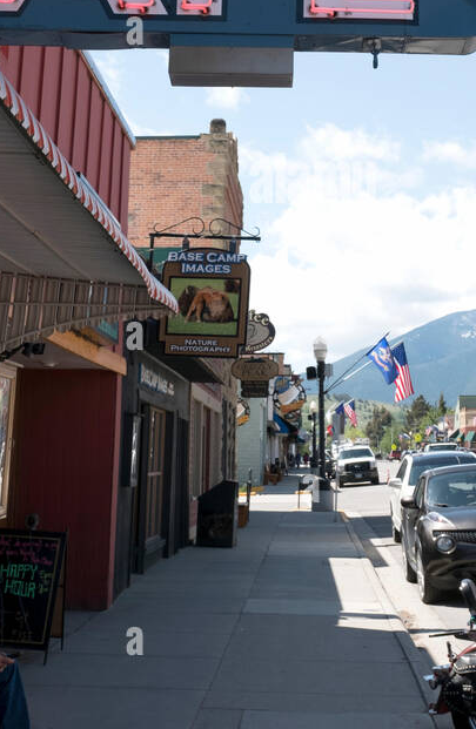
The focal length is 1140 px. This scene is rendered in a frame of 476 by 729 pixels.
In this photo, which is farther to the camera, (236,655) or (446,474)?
(446,474)

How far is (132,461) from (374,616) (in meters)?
3.60

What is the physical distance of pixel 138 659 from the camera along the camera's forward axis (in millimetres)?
9912

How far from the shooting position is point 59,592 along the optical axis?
1048 cm

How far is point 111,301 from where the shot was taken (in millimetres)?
7771

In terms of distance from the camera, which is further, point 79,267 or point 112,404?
point 112,404

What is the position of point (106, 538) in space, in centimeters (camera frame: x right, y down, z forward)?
(-141, 186, 1269)

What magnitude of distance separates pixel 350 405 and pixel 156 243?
3870cm

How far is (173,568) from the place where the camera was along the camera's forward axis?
17103 millimetres

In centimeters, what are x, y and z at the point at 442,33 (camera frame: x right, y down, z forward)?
(111, -180, 600)

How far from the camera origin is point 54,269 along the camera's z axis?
7.37 metres

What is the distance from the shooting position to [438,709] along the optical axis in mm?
6881

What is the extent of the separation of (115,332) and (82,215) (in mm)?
6861

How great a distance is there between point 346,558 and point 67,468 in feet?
23.8

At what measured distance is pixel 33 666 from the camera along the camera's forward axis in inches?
379

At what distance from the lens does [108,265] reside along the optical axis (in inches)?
279

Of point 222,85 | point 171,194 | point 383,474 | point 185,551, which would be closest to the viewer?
point 222,85

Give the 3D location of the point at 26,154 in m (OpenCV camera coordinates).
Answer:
(-0.88, -0.88, 4.74)

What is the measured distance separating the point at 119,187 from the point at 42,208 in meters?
7.72

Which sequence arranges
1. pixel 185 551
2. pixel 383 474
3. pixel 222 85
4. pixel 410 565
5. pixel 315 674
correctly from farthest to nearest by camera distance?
pixel 383 474
pixel 185 551
pixel 410 565
pixel 315 674
pixel 222 85

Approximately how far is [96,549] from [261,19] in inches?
310

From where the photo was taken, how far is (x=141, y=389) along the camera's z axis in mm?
15051

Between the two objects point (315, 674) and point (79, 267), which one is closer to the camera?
point (79, 267)
